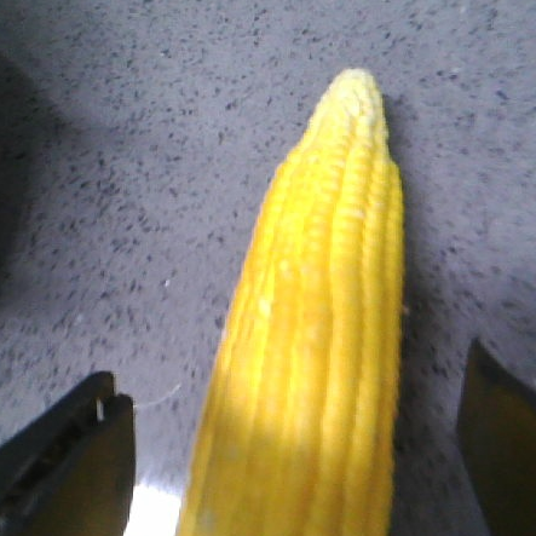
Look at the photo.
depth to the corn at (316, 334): 5.7 inches
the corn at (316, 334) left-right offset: Right 0.2 inches
